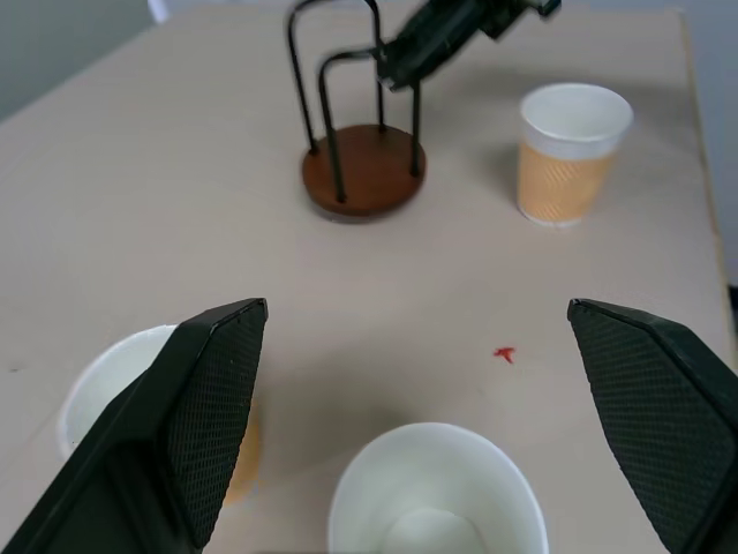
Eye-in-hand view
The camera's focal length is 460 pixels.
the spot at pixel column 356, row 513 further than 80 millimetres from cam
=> Yes
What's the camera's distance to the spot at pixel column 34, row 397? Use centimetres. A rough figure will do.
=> Roughly 30 centimetres
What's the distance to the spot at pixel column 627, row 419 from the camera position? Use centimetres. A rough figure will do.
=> Roughly 8 centimetres
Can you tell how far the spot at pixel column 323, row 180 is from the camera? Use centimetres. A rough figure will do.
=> Roughly 38 centimetres
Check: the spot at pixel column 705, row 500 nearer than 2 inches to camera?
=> No
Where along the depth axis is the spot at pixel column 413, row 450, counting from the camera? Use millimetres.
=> Roughly 188 millimetres
